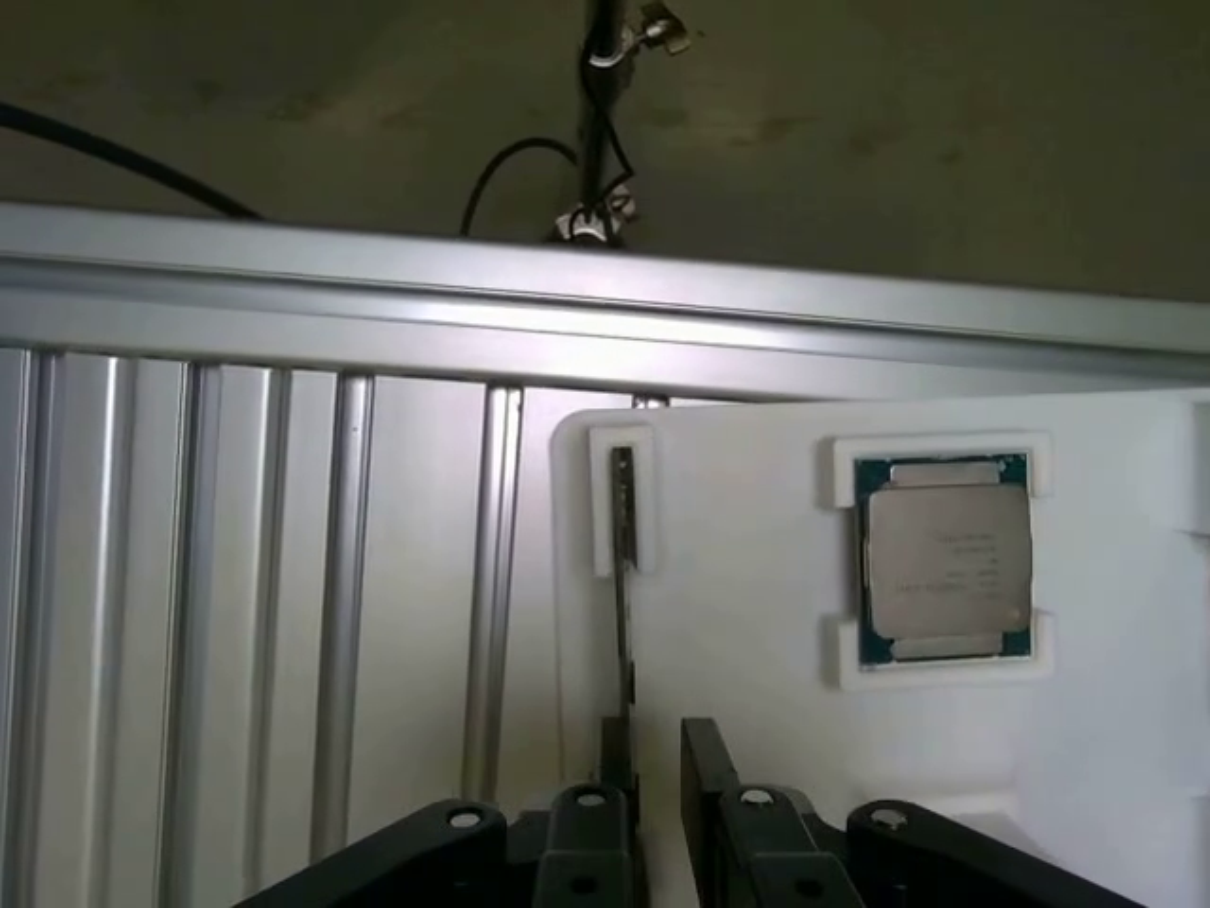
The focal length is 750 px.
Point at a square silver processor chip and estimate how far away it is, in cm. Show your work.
Location: (948, 547)
Endpoints: (947, 487), (952, 653)
Span in pixels = √((952 - 947)² + (653 - 487)²) = 166 px
Real span ≈ 4.2 cm
Distance from the camera = focal length × real span / span in pixels = 750 × 4.2 / 166 = 19.0 cm
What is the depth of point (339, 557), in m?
0.20
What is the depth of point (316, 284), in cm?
19.9
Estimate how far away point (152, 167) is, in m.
0.32
